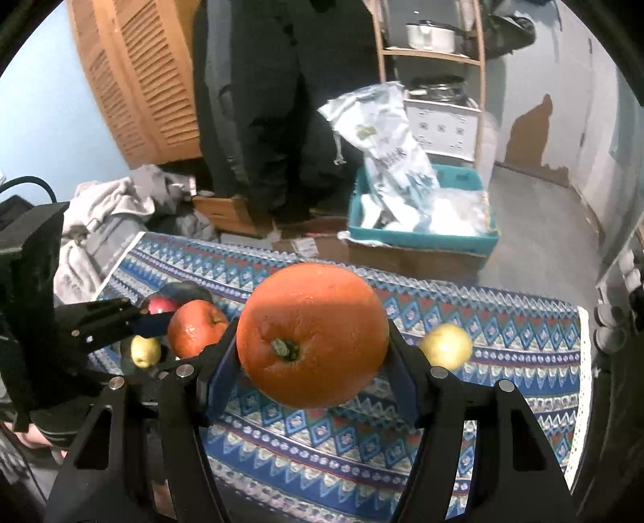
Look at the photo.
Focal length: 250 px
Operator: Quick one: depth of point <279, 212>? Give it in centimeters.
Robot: 92.9 cm
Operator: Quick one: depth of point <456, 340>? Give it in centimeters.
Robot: 26.7 cm
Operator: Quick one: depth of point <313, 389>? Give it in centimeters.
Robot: 7.6 cm
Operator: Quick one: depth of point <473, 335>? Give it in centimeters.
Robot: 31.3 cm
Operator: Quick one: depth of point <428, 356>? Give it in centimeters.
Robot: 28.1 cm
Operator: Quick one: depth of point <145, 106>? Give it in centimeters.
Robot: 66.2 cm
